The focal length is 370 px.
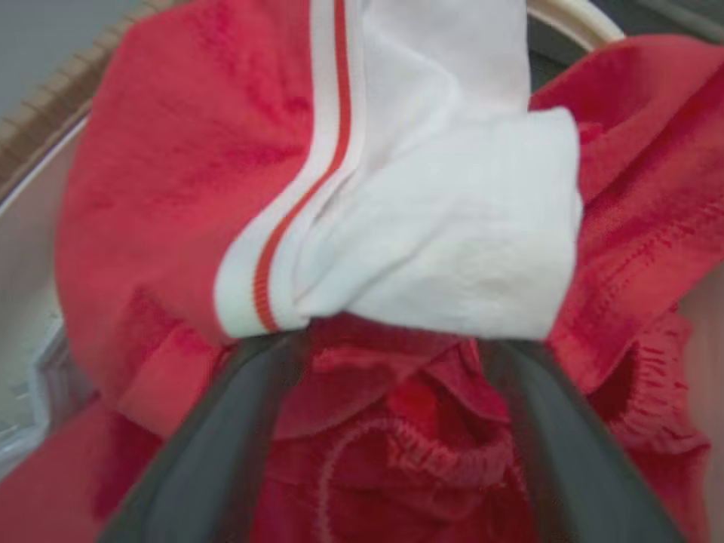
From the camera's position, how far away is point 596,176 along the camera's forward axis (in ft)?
0.322

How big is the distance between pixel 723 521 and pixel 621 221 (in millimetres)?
96

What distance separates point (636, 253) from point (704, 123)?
0.130ft

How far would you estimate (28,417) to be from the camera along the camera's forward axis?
111 mm

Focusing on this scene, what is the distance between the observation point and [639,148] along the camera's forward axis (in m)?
0.095

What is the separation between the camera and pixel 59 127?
0.098 meters

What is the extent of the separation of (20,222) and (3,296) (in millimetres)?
21

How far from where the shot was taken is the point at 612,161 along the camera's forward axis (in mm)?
97

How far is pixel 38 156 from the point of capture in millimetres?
96

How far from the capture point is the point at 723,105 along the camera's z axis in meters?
0.090

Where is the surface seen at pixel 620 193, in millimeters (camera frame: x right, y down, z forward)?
(76, -23, 102)

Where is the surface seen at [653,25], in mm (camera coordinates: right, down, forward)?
(166, -141, 190)

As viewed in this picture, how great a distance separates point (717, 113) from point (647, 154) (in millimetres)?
20

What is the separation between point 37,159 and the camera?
0.096 meters

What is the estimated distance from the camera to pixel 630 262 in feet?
0.336

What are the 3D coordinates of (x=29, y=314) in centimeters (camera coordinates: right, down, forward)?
(-9.7, 1.2, 10.9)
